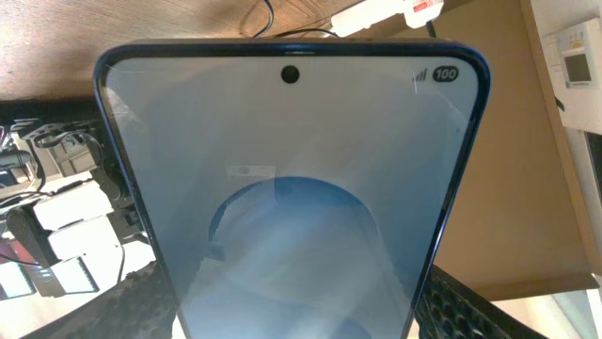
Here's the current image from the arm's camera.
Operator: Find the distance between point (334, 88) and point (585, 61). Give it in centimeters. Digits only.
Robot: 79.8
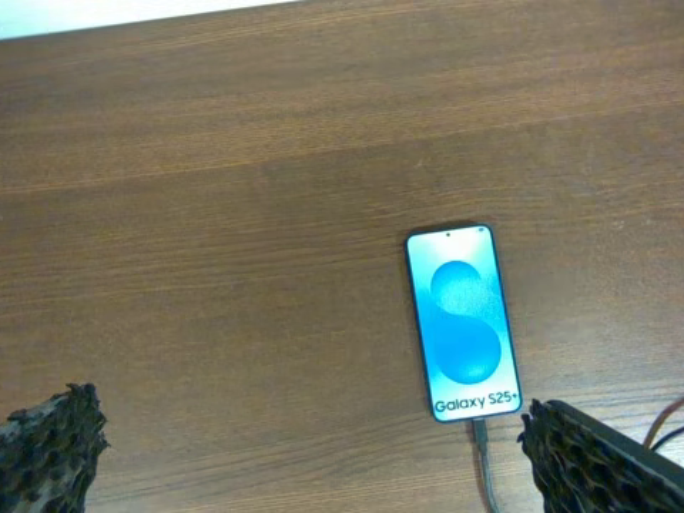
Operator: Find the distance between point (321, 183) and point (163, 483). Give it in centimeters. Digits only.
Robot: 28.8
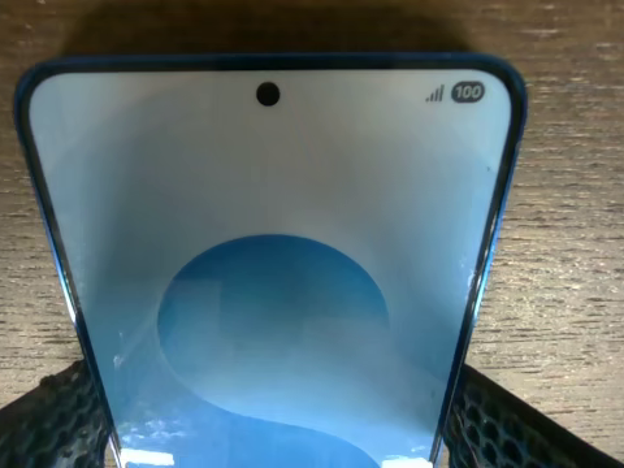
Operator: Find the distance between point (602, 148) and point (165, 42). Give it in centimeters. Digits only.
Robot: 7.9
